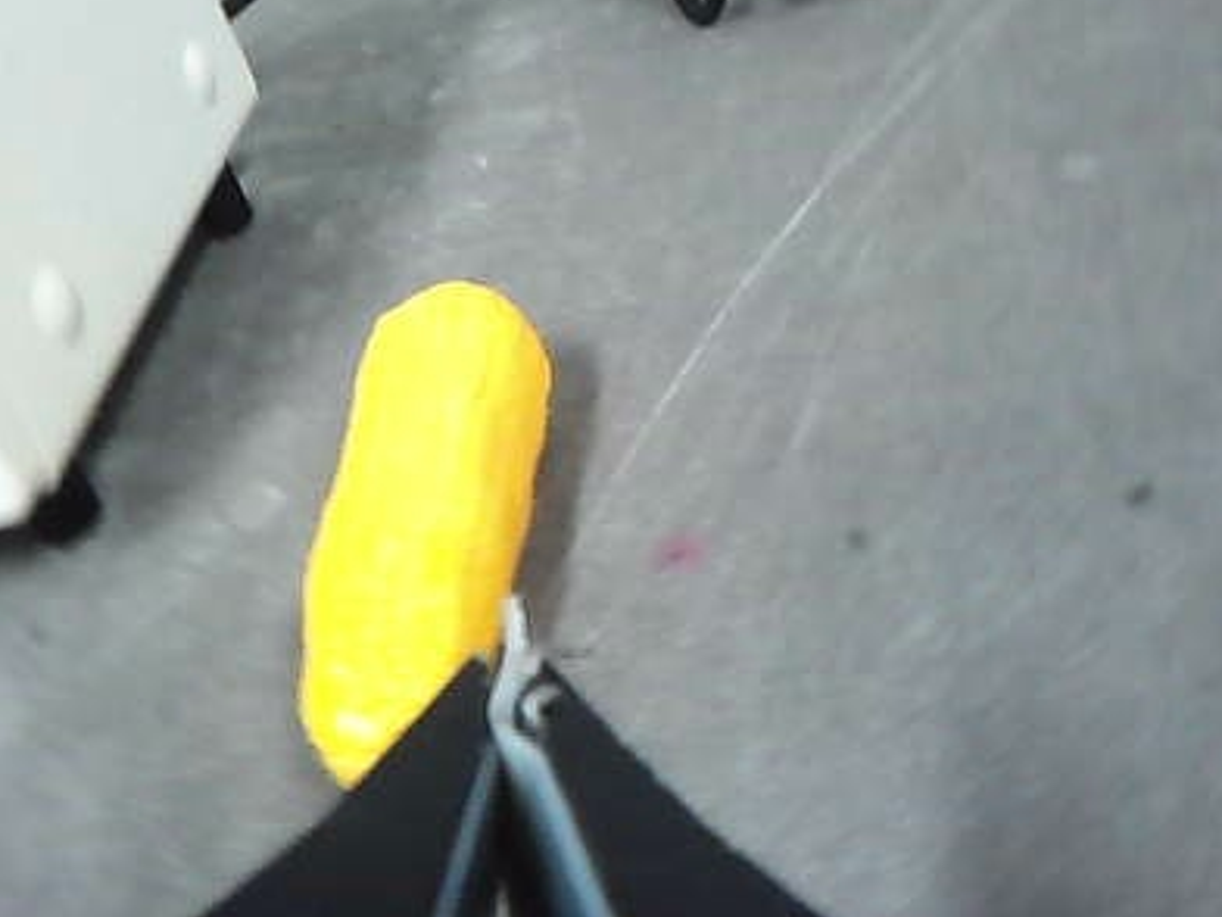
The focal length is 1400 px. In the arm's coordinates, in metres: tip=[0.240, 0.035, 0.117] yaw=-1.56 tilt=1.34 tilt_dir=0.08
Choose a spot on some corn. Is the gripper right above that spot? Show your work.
Corn: pixel (419, 522)
Going straight down, the gripper lands: below the image
Offset right in the image: about -0.039 m
Offset up in the image: about 0.117 m
Image right, in the arm's axes = (cos(yaw), sin(yaw)) = (cos(-1.56), sin(-1.56)) = (0.011, -1.000)
Image up, in the arm's axes = (-sin(yaw), cos(yaw)) = (1.000, 0.011)
Move = offset right * image right + offset up * image up = -0.039 * (0.011, -1.000) + 0.117 * (1.000, 0.011) = (0.117, 0.040) m
New position = tip + move = (0.240, 0.035) + (0.117, 0.040) = (0.357, 0.075) m
Length of the move = sqrt(0.117^2 + 0.040^2) = 0.124 m
Lined up (within 0.02 m)? 0.124 >= 0.02, so no
